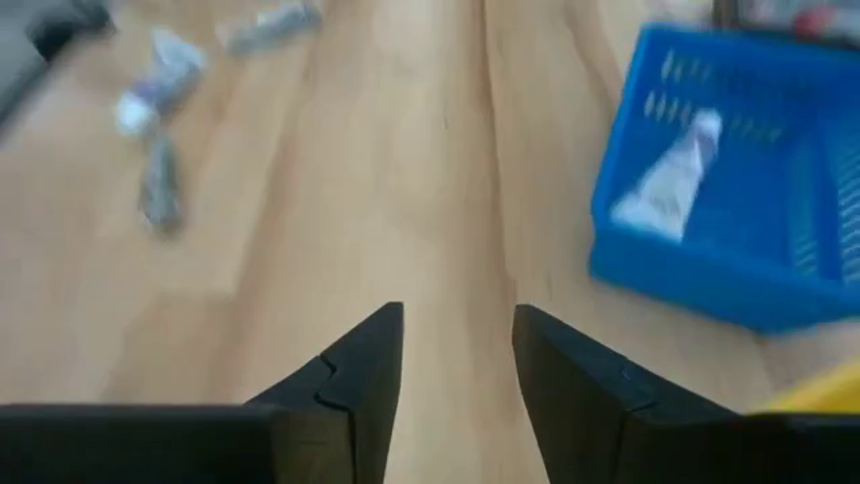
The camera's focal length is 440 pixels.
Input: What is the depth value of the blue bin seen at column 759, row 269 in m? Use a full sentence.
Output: The camera depth at the blue bin seen at column 759, row 269 is 0.15 metres.
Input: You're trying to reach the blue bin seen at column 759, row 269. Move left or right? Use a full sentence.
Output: To bring the tool in line with the blue bin seen at column 759, row 269, nudge it right.
